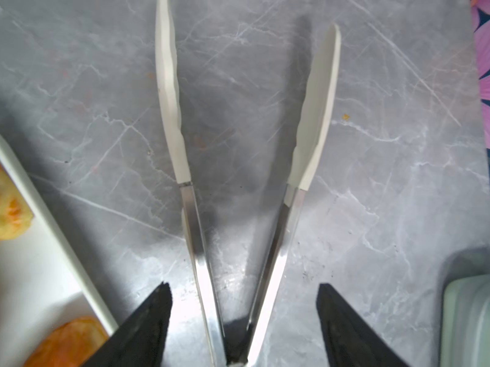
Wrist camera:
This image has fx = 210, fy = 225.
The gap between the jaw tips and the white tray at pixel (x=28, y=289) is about 0.115 m.
